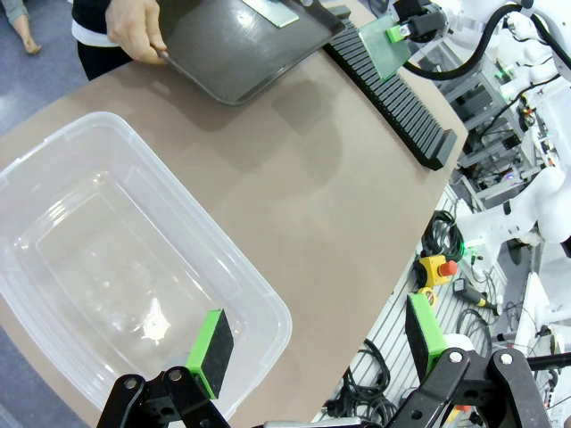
Q: For this image, determine the depth of the spot at x=417, y=12. Use centimeters.
A: approx. 44.2 cm
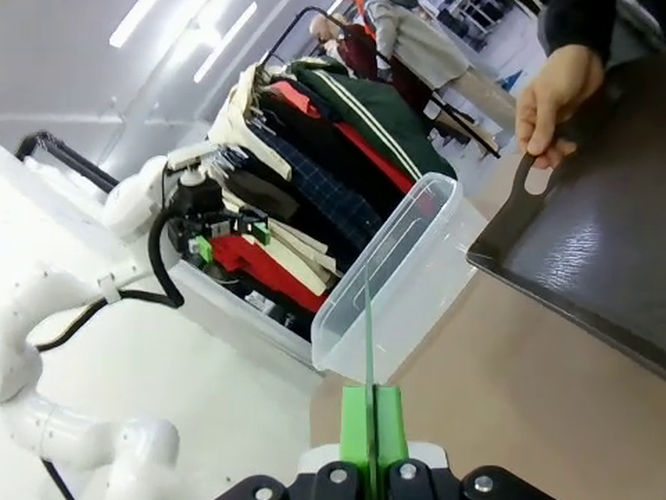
Q: For this image, determine the depth of the spot at x=451, y=90. Use centimeters.
A: approx. 320.5 cm
